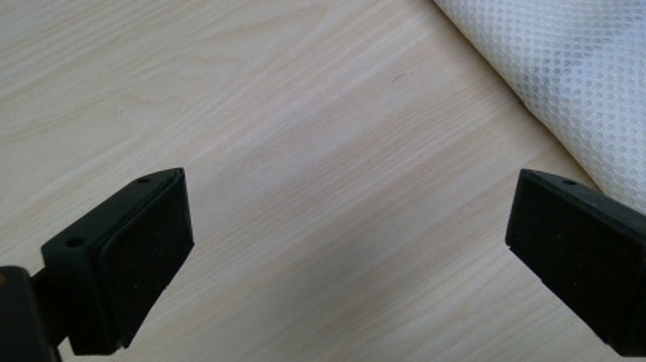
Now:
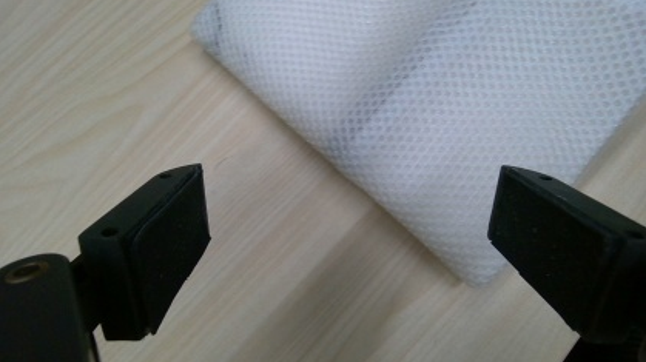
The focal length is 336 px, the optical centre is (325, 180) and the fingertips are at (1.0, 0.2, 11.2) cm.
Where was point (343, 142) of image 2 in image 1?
[542, 81]
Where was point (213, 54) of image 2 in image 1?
out of view
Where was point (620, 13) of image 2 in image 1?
out of view
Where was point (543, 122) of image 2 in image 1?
out of view
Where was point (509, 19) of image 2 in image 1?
out of view
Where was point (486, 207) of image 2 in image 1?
out of view
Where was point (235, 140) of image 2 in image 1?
[417, 58]
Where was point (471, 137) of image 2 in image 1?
out of view
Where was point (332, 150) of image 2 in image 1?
[526, 88]
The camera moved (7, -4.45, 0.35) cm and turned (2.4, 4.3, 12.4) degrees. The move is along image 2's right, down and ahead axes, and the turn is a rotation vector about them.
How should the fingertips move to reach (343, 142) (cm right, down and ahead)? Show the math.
In image 1: (542, 81)
Lens distortion: small
Without the rotation = (542, 81) rotated by (-2.4, -4.3, -12.4) degrees = (482, 61)
Parallax in x = 482 - 343 = 139 px
Pixels from centre = 482 - 325 = 157 px
Depth = (focal length × move right - pixels from centre × move ahead) / parallax = (336 × 7 - 157 × 0.35) / 139 = (2352 - 54.95) / 139 = 2297.05 / 139 = 16.5 cm
Right of the camera = (x - centre x) × depth / focal length = (343 - 325) × 16.5 / 336 = 0.9 cm
Down from the camera = (y - centre y) × depth / focal length = (142 - 180) × 16.5 / 336 = -1.9 cm
Offset = (right, down, depth) - fingertips = (0.9, -1.9, 16.5) - (1.0, 0.2, 11.2) = (-0.1, -2.1, 5.3) cm
Would the fingertips close on that exact spot? no
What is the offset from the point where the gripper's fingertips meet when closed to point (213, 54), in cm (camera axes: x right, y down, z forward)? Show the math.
In image 1: out of view, so can't triangulate
Depth by eye ≈ 18.9 cm
Right of the camera = (x - centre x) × depth / focal length = (213 - 325) × 18.9 / 336 = -6.3 cm
Down from the camera = (y - centre y) × depth / focal length = (54 - 180) × 18.9 / 336 = -7.1 cm
Offset = (right, down, depth) - fingertips = (-6.3, -7.1, 18.9) - (1.0, 0.2, 11.2) = (-7.3, -7.3, 7.7) cm
Would the fingertips close on that exact spot? no
